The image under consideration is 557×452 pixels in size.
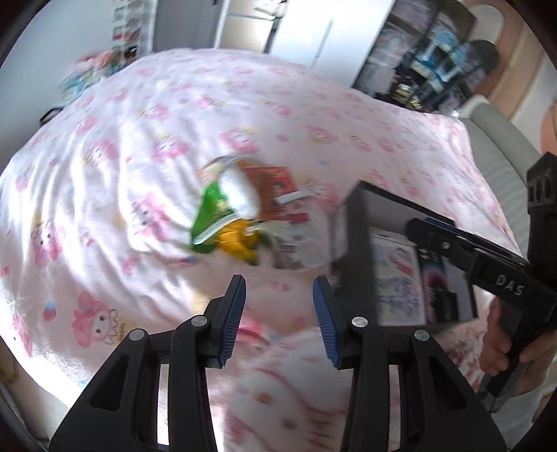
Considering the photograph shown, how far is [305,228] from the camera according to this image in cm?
36.2

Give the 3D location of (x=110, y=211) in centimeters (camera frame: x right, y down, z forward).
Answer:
(-26.3, -3.1, 26.4)

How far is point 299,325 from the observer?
275mm

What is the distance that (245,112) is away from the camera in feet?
1.655

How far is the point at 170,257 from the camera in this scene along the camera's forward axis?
0.270m

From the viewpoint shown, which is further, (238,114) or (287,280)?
(238,114)

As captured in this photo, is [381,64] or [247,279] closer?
[247,279]

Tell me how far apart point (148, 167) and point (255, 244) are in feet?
0.799

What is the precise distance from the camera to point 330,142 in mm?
543

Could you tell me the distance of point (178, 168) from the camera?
349 millimetres

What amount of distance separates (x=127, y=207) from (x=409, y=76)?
235.7 centimetres

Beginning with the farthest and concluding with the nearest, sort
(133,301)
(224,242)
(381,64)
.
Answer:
(381,64), (224,242), (133,301)

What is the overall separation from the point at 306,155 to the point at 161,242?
14.29 inches

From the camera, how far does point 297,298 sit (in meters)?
0.296

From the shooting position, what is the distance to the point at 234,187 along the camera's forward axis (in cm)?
31.5

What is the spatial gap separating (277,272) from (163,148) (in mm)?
325

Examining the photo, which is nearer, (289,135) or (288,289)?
(288,289)

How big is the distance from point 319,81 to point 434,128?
0.697m

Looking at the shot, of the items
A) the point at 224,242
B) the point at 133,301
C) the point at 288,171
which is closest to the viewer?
the point at 133,301

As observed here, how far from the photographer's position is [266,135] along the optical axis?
0.470 metres

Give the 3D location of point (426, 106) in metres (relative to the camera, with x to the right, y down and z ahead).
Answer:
(1.544, -1.282, 1.515)

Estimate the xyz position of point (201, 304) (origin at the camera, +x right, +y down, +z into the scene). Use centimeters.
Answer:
(-9.4, 9.4, 24.9)

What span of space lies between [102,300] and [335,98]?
3.291 ft
